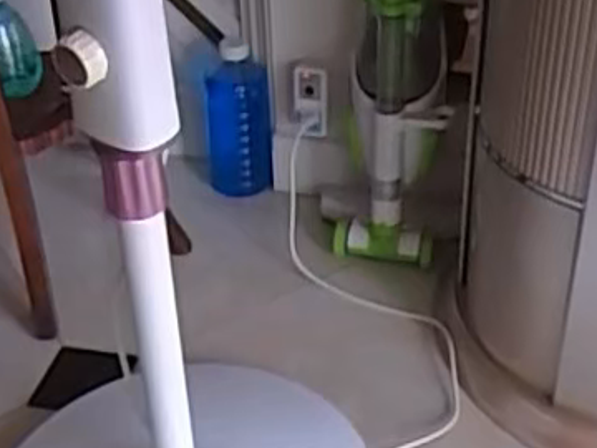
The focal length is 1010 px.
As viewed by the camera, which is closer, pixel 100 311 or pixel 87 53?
pixel 87 53

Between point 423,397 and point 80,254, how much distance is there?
0.614 metres

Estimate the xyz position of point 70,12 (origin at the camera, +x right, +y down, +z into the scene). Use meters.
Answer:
(-0.157, -0.147, 0.714)

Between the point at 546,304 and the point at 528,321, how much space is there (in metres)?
0.032

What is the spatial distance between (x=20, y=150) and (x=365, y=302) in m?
0.455

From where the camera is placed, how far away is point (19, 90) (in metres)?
1.286

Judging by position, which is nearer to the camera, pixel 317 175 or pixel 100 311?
pixel 100 311

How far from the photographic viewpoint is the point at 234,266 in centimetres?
142.1

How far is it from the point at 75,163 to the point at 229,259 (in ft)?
0.937

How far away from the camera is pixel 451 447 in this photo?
3.657ft

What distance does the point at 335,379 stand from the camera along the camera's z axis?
1.254 meters

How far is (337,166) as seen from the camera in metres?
1.422

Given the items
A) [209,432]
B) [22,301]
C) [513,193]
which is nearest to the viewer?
[209,432]

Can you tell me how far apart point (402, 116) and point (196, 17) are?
35.6 centimetres

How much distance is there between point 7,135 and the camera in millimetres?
1212

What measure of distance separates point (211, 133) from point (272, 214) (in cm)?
15.6

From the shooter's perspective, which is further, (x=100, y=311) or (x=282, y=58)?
(x=282, y=58)

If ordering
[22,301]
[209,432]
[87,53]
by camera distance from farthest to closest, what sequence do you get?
[22,301] → [209,432] → [87,53]

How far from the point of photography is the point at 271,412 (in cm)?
113.5

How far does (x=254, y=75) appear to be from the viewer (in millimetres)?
1332

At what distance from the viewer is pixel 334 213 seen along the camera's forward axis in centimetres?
143.8

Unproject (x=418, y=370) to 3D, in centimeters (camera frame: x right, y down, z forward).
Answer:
(14.4, 17.5, 121.0)

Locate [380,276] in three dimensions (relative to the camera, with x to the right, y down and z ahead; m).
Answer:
(0.108, 0.068, 1.326)
